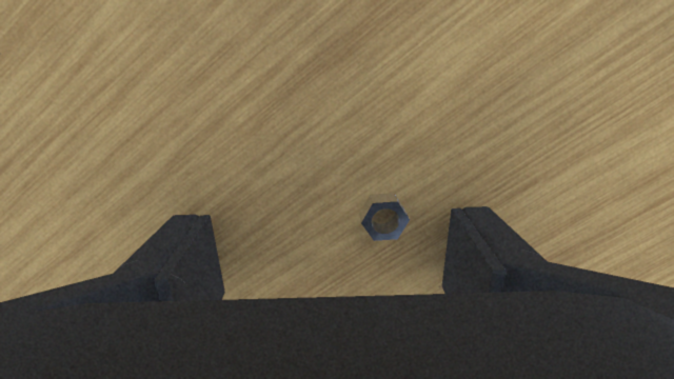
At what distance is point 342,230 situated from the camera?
0.283ft

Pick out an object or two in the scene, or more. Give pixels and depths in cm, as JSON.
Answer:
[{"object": "nut", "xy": [387, 227], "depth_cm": 8.4}]

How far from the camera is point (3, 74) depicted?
71 mm

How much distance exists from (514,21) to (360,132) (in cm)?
3.7

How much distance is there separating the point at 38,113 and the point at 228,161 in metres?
0.04

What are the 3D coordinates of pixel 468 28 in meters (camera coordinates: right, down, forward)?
(0.026, -0.032, 0.070)

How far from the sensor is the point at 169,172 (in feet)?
0.26

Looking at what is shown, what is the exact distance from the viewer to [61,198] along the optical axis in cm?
8.1

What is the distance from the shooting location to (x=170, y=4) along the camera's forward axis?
6.7cm

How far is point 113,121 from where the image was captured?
0.07 metres

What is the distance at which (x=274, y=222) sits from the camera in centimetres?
8.5

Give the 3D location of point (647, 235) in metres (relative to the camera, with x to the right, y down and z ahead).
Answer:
(0.078, 0.012, 0.089)

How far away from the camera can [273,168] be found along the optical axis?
8.0 centimetres

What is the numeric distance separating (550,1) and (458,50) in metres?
0.02

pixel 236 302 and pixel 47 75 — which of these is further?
pixel 47 75
